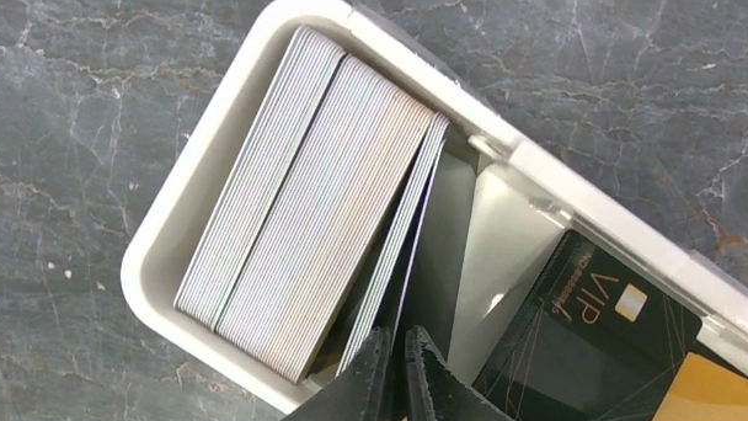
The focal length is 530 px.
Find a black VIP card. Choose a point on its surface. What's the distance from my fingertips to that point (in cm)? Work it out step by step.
Where the fingertips would meet: at (397, 336), depth ≈ 15.0 cm
Black VIP card: at (592, 348), depth ≈ 18.1 cm
Ahead = object depth − fingertip depth = 18.1 − 15.0 = 3.1 cm
Right of the fingertips ≈ 6.6 cm
Down from the fingertips ≈ 0.8 cm
Distance = √(ahead² + right² + down²) = √(3.1² + 6.6² + 0.8²) = 7.3 cm
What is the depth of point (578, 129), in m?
0.188
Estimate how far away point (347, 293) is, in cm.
15.0
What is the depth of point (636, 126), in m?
0.187
